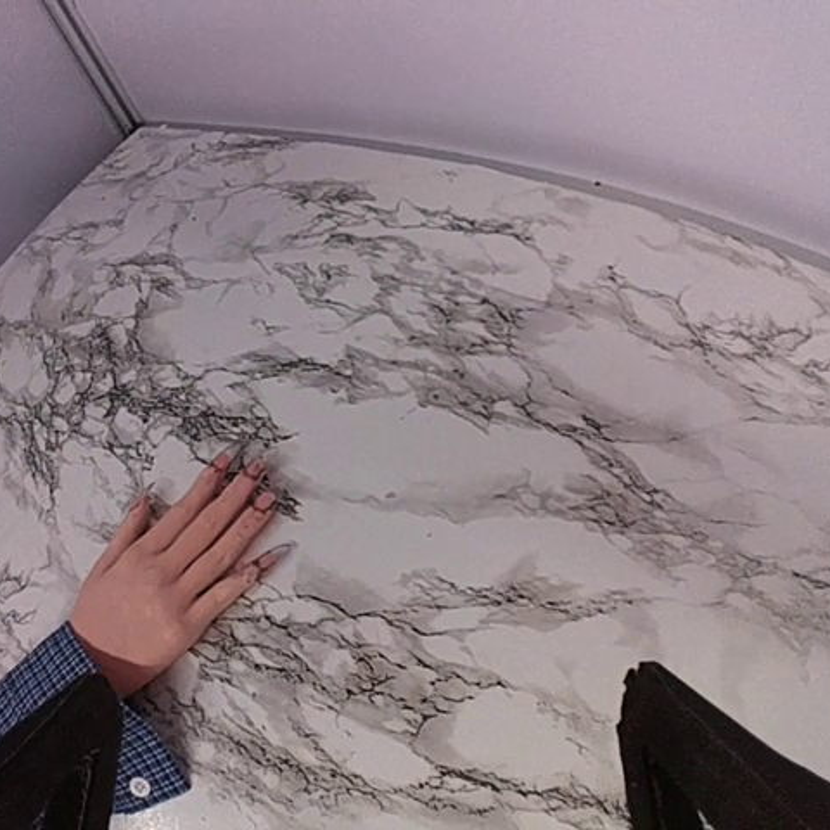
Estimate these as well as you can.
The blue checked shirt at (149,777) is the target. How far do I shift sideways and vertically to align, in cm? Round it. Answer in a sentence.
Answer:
Slide 12 centimeters to the left and 21 centimeters down.
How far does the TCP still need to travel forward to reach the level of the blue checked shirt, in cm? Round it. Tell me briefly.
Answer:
Roughly 9 centimeters ahead of the tips.
